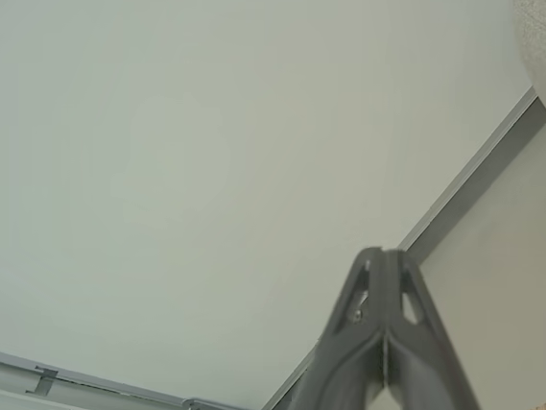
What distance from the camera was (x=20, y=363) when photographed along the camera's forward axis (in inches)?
36.03

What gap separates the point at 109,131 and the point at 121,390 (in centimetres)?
53.3

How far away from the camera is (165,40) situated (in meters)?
0.647

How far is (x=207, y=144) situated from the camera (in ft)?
2.332

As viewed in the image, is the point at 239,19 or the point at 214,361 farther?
the point at 214,361

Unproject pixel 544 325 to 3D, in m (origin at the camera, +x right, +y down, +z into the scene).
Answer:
(0.367, 0.162, 0.566)

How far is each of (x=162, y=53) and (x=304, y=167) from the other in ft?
0.777

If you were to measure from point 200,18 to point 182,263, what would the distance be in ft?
1.227

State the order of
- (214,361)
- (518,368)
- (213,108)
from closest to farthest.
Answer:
(518,368)
(213,108)
(214,361)

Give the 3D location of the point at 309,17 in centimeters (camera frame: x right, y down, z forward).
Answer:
(5.0, -23.6, 62.6)

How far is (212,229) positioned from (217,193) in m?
0.065

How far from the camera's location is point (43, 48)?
65.4 centimetres

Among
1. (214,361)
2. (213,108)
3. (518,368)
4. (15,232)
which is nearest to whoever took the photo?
(518,368)

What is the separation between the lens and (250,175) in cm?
73.2

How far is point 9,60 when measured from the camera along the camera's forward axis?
2.172 feet

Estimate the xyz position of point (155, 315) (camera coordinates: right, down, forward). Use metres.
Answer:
(-0.202, 0.196, 0.862)

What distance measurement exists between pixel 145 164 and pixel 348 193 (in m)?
0.299

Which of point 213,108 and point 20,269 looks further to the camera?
point 20,269

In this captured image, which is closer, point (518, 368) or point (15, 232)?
point (518, 368)

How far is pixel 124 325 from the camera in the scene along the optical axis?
0.872m

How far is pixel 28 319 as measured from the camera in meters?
0.866

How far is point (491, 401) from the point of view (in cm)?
58.7

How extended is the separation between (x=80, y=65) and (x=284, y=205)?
1.053ft
